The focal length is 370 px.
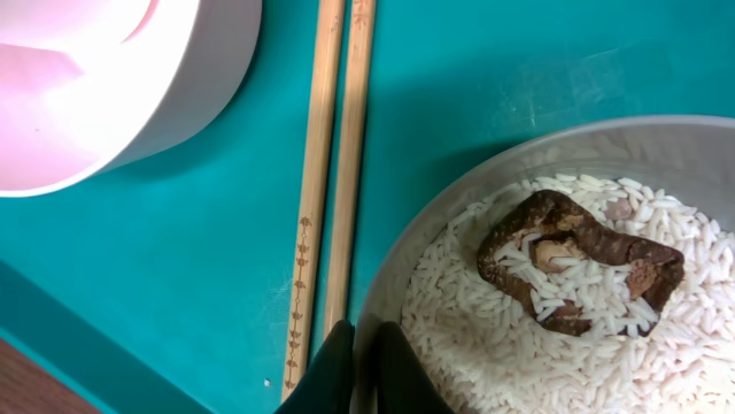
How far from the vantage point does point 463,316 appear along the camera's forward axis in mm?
97

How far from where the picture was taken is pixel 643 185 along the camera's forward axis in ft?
0.291

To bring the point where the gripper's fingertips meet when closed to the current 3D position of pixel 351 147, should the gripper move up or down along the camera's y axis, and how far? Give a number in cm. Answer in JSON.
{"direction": "up", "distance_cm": 5.3}

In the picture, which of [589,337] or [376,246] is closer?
[589,337]

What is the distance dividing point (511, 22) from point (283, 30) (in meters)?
0.069

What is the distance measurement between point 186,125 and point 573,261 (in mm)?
110

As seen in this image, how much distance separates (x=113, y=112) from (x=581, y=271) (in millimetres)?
156

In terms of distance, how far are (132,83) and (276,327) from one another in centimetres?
10.0

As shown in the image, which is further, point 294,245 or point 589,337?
point 294,245

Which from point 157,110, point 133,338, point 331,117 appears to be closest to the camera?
point 157,110

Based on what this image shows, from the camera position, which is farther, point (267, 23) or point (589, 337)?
point (267, 23)

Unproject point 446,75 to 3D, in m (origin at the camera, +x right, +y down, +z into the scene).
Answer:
(0.024, -0.039, 0.111)

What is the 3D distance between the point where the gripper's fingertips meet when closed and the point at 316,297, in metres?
0.036

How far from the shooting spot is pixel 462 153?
0.113 metres

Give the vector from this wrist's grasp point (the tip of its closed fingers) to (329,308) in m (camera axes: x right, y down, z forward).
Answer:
(-0.012, 0.000, 0.030)

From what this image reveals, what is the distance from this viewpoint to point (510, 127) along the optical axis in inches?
4.30

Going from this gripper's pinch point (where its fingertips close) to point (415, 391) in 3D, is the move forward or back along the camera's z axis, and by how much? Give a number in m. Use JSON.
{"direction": "back", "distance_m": 0.035}

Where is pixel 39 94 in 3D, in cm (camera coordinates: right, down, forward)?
(-11.5, -3.9, 13.1)

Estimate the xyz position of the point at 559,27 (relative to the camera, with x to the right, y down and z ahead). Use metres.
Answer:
(0.054, -0.050, 0.103)

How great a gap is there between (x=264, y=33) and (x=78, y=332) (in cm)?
14.0

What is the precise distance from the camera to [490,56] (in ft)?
0.353

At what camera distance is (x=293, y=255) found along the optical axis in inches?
5.10

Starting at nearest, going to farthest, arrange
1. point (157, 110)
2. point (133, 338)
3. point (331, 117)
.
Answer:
point (157, 110), point (331, 117), point (133, 338)

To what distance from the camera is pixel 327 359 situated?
7.2cm

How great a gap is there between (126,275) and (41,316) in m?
0.041

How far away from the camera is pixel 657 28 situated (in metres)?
0.098

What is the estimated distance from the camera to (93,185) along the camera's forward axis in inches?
5.63
